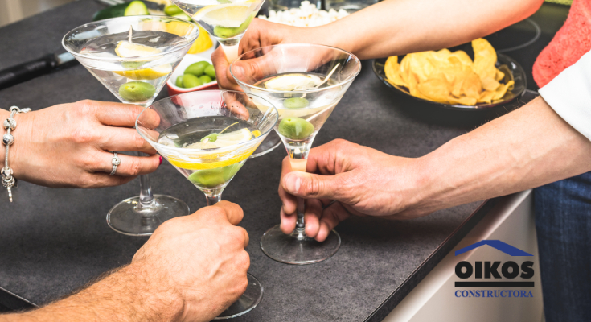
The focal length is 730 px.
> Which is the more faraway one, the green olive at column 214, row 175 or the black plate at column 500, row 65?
the black plate
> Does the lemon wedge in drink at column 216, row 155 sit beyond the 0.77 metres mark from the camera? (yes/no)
no
